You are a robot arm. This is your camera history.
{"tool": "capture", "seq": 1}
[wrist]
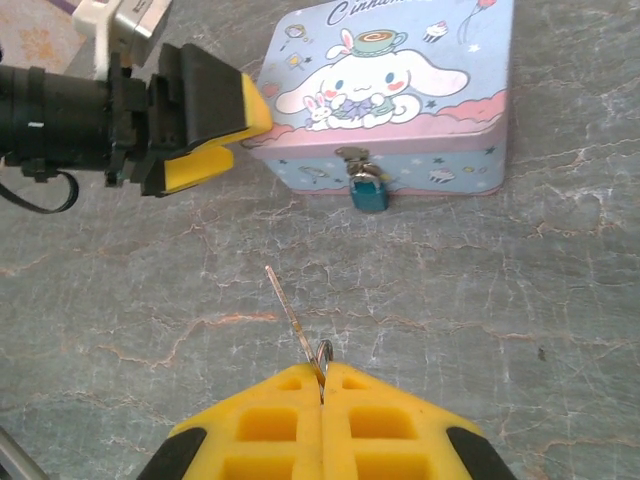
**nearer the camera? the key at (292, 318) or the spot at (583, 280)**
The spot at (583, 280)

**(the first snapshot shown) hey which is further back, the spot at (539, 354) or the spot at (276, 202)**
The spot at (276, 202)

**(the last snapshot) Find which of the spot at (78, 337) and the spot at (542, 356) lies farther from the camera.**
The spot at (78, 337)

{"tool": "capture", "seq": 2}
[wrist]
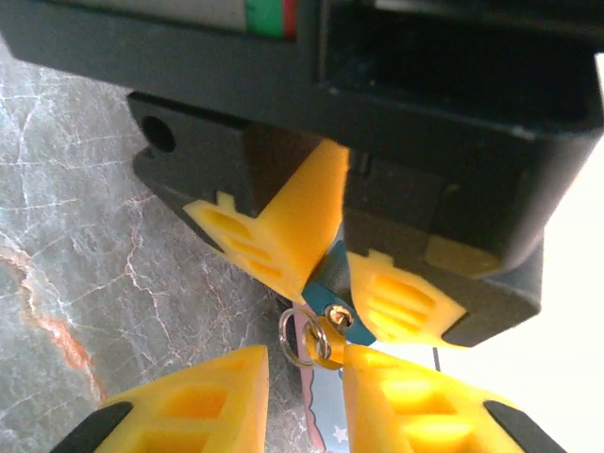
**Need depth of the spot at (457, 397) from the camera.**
2.6in

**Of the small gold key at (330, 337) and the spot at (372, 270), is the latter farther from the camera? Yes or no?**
No

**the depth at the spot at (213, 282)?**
6.4in

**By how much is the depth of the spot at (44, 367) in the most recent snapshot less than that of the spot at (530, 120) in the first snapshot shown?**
6.2in

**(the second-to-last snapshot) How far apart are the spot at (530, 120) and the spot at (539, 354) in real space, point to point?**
6.3in

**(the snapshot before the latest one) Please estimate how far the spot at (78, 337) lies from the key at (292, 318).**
9.4in

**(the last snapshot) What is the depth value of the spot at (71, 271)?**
4.9in

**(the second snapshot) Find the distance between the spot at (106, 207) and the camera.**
5.3in

